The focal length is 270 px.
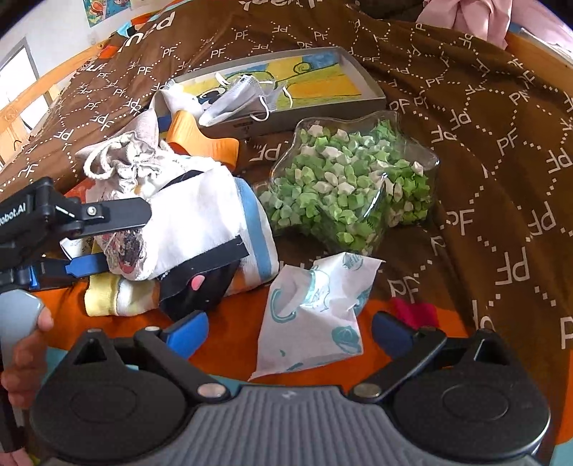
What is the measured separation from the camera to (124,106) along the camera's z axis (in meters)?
0.396

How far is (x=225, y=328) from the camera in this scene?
0.187 metres

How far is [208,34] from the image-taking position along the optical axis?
0.454 m

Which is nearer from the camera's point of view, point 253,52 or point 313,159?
point 313,159

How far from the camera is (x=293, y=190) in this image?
216mm

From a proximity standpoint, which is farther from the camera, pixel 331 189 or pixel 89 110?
pixel 89 110

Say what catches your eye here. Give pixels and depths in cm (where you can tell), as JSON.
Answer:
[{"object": "flat grey tray", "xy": [287, 90]}, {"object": "white tissue pack", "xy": [315, 312], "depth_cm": 13.3}, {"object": "face mask", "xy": [244, 97], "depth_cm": 27.1}]

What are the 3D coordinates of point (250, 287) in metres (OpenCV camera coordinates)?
(-0.030, 0.029, 0.200)

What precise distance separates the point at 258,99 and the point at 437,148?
0.676 ft

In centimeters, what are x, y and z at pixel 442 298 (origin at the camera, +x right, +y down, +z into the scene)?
(10.9, 3.6, 16.6)

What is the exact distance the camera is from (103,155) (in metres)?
0.168

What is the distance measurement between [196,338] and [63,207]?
9.7 cm

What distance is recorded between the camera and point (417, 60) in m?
0.335

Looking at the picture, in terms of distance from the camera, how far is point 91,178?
6.37 inches

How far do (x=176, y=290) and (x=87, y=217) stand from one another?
0.273ft

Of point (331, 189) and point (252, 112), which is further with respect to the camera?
point (252, 112)

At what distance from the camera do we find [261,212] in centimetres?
20.5

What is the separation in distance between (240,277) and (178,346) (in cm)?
10.4
